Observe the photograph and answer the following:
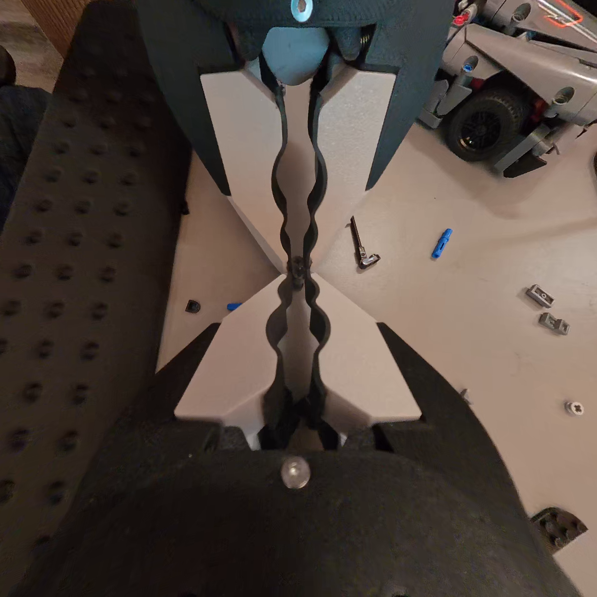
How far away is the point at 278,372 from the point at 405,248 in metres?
0.146

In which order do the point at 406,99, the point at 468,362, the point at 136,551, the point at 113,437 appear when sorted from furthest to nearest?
1. the point at 468,362
2. the point at 406,99
3. the point at 113,437
4. the point at 136,551

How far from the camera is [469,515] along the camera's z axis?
4.4 centimetres

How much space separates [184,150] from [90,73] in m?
0.086

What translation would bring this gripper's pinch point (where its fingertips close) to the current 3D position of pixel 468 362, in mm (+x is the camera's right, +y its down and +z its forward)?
(109, 56, 9)

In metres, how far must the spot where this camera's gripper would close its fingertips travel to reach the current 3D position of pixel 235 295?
0.047

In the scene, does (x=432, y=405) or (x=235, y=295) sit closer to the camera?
(x=432, y=405)

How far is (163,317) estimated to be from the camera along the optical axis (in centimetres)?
15.9

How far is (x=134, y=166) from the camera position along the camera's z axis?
6.46 inches

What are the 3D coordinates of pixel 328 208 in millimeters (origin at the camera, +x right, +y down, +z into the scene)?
(14, -43, 118)

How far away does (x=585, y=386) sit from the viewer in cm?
16.1

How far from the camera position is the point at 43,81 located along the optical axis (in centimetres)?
109.5

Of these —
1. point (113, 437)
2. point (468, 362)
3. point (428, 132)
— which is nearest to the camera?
point (113, 437)

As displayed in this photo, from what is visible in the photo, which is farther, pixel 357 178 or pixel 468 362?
pixel 468 362

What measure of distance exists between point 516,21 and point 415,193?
105 mm

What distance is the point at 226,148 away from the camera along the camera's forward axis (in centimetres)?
9.6

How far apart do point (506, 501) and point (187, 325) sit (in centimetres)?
15.9

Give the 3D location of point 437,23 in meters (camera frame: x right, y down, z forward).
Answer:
(0.042, -0.083, 0.075)

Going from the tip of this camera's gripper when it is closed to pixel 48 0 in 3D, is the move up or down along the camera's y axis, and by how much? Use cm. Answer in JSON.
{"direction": "up", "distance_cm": 46.4}

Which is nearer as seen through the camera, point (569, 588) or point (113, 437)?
point (569, 588)

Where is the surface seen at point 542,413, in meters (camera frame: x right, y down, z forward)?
(0.152, 0.071, 0.155)

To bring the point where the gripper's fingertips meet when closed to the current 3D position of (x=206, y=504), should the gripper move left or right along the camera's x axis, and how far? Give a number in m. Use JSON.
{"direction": "left", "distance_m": 0.017}

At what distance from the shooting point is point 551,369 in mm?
162

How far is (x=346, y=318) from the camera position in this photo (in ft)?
0.318

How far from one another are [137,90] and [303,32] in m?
0.160

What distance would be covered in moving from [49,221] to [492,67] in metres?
0.292

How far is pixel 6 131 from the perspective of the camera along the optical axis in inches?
11.14
